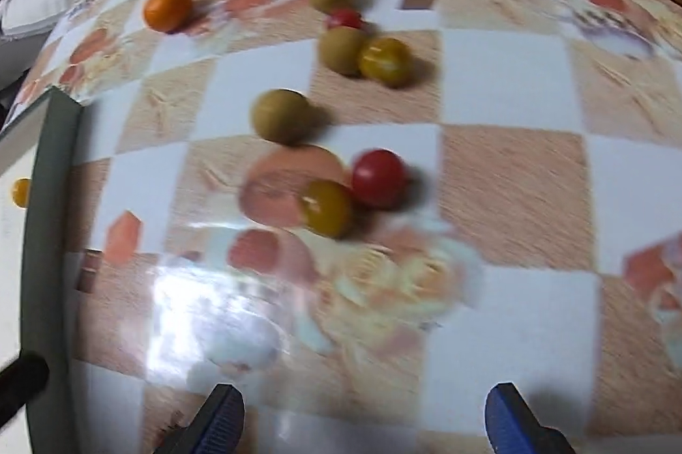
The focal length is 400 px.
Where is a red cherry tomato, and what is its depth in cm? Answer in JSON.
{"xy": [378, 178], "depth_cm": 14.4}
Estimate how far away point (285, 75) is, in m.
0.188
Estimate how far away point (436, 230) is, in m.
0.154
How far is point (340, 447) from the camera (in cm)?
14.6
